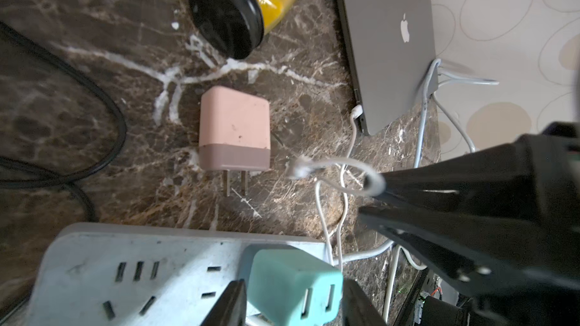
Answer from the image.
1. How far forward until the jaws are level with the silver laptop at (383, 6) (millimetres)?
278
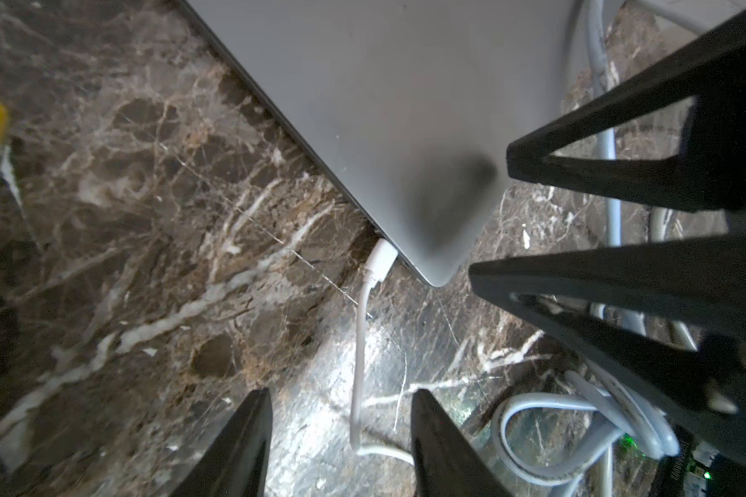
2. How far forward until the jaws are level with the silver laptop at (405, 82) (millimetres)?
84
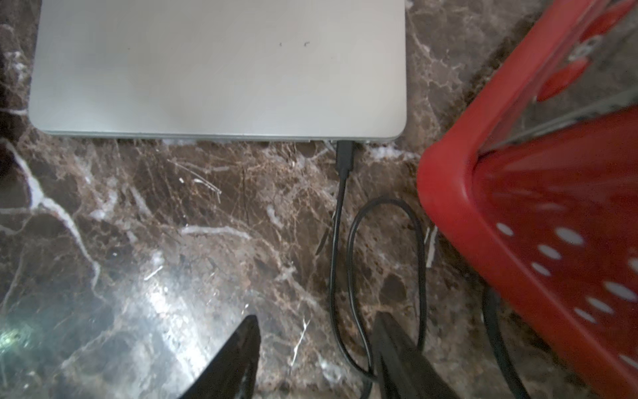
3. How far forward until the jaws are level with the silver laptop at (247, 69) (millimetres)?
81
